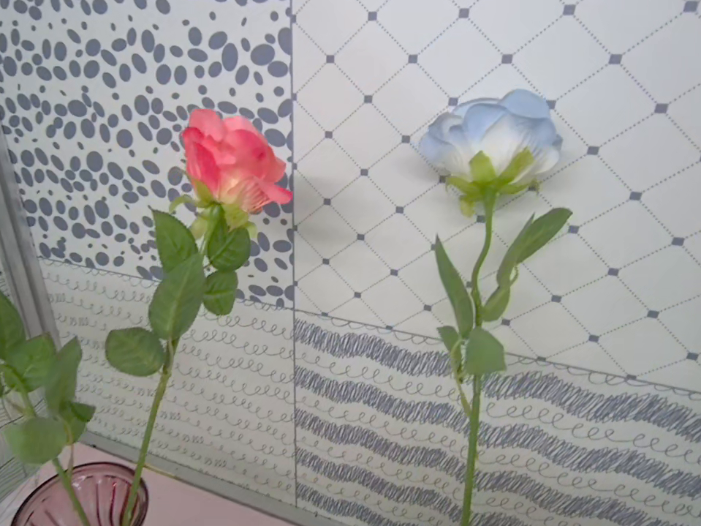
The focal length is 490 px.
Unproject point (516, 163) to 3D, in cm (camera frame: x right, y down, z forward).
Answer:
(10.7, -5.9, 35.2)

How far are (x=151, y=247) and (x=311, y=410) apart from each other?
25.8cm

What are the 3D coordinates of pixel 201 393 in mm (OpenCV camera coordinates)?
(-197, 159, 607)

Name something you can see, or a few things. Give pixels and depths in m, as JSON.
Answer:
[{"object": "pale-blue rose", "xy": [492, 136], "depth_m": 0.349}]

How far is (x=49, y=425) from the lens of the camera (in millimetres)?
347

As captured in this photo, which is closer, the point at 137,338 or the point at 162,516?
the point at 137,338

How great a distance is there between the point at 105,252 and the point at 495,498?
520 mm

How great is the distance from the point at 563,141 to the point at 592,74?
0.04 meters

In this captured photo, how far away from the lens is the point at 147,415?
659 millimetres

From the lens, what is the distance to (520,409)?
1.571ft

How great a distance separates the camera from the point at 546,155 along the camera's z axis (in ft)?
1.21

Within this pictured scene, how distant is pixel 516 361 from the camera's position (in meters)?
0.46

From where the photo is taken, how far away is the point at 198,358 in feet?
1.93

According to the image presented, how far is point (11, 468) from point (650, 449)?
2.590ft

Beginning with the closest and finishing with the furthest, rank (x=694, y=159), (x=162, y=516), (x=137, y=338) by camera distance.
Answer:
(x=137, y=338), (x=694, y=159), (x=162, y=516)

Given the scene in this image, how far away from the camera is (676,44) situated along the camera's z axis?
0.36 m

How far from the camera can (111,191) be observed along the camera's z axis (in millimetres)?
544

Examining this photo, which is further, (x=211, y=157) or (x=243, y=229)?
(x=243, y=229)
